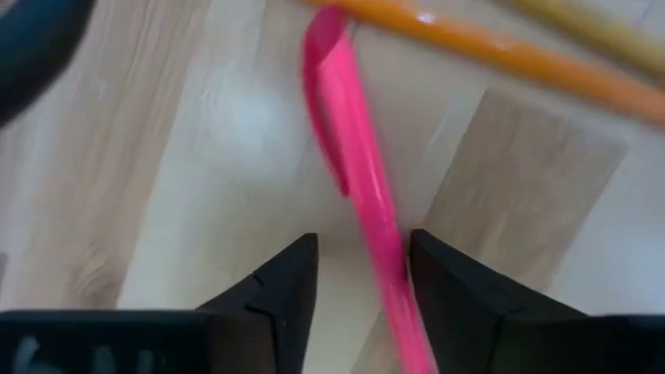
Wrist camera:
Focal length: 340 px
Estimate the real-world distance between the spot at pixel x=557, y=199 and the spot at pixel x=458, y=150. 1.3 inches
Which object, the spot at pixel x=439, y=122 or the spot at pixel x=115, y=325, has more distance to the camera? the spot at pixel x=439, y=122
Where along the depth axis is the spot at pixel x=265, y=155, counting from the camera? 3.9 inches
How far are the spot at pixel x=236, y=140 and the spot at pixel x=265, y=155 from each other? 0.4 inches
